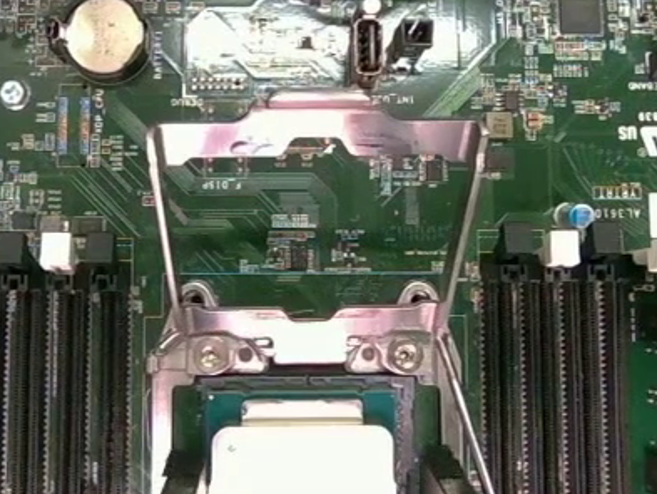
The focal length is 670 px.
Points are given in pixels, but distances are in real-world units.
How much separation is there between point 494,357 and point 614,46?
87 millimetres

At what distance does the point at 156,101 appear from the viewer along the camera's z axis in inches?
6.47

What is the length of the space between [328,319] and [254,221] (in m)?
0.030

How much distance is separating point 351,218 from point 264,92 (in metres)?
0.039

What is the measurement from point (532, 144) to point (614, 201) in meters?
0.025

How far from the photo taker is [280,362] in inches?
6.33

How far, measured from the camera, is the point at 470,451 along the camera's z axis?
0.553 feet

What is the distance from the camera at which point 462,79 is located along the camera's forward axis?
0.172 meters

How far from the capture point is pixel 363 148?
0.169 meters

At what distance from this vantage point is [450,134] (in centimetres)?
17.1

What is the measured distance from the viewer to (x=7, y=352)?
0.157m

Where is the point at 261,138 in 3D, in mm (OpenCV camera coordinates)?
(-17, -27, 164)

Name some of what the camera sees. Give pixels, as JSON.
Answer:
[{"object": "cpu cover", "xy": [311, 123]}]

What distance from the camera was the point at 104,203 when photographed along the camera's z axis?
16.3 cm

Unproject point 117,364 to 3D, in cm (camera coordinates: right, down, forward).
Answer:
(-5.1, 2.9, 16.1)
